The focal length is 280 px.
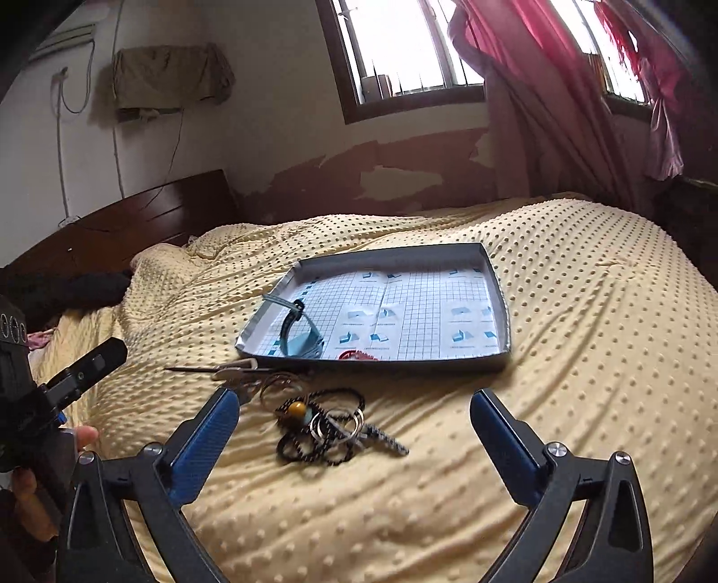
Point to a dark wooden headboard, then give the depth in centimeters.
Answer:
[126, 228], 94.8 centimeters

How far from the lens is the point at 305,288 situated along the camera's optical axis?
50.6 cm

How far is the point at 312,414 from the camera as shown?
26.4 cm

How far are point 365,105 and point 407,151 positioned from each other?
0.297m

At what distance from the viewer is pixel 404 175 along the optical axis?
1.106 metres

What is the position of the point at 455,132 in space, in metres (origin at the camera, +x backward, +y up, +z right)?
(-0.903, 0.738, 0.416)

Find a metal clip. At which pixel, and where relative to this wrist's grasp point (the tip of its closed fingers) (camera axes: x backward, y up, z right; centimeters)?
(235, 369), offset (-16.0, -2.8, -13.6)

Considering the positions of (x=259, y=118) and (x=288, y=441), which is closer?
(x=288, y=441)

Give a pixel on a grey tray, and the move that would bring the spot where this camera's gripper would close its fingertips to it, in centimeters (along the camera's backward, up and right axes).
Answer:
[501, 309], offset (-18.0, 4.1, 18.2)

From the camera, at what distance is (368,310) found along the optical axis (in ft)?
1.334

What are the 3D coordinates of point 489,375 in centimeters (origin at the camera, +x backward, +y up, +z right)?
(-25.9, -6.6, 14.1)

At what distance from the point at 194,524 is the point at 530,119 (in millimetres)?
1352

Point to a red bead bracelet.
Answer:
(357, 355)

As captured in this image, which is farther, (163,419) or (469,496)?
(163,419)

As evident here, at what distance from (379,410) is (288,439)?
0.096m

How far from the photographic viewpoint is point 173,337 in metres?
0.436

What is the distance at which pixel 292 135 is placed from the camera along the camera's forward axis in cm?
120.2

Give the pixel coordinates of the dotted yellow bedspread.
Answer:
(606,314)

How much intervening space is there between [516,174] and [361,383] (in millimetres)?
998

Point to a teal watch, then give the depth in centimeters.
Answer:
[299, 336], 37.6 centimeters

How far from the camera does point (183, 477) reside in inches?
2.37

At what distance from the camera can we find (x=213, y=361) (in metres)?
0.366
